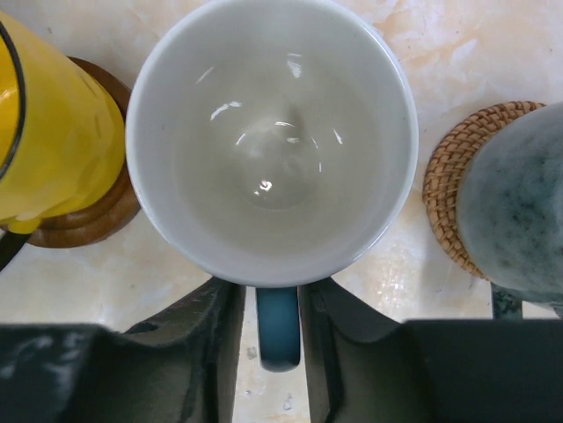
With the gripper as reference, the yellow cup sits to the left.
Lining my fingers up with the dark wooden coaster at [91, 225] takes a sideways move of eleven centimetres to the left.
Depth-wise, along the approach, the woven coaster at [458, 147] lies in front of the fingers by eight centimetres.
I need to move sideways to line up with the woven coaster at [458, 147], and the move is eleven centimetres to the right.
